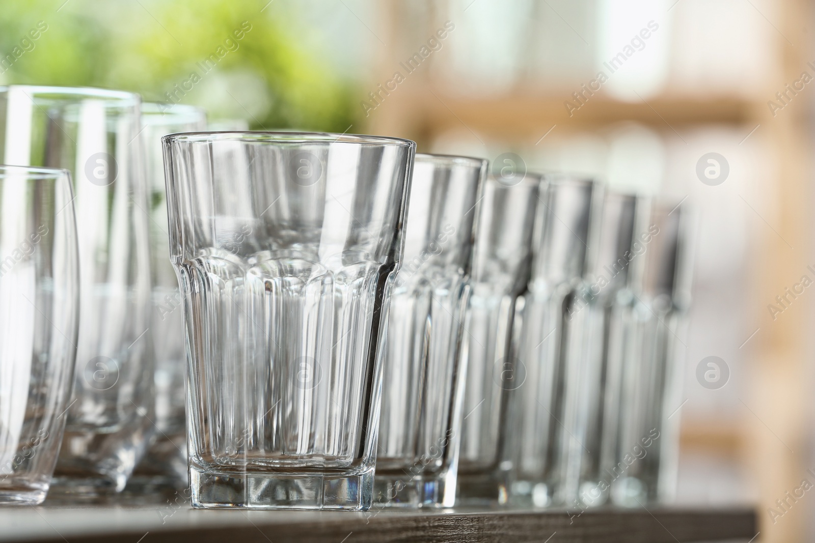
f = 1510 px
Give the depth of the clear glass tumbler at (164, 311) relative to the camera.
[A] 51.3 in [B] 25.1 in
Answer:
[B] 25.1 in
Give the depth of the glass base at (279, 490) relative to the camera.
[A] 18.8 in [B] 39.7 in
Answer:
[A] 18.8 in
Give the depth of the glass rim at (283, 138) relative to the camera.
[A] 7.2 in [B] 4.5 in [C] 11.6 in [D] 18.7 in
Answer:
[D] 18.7 in
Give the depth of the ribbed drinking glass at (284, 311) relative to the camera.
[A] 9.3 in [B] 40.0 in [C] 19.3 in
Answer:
[C] 19.3 in
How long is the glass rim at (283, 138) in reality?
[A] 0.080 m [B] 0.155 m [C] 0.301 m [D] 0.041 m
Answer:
[A] 0.080 m
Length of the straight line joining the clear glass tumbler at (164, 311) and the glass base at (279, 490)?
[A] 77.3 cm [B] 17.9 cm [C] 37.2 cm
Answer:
[B] 17.9 cm
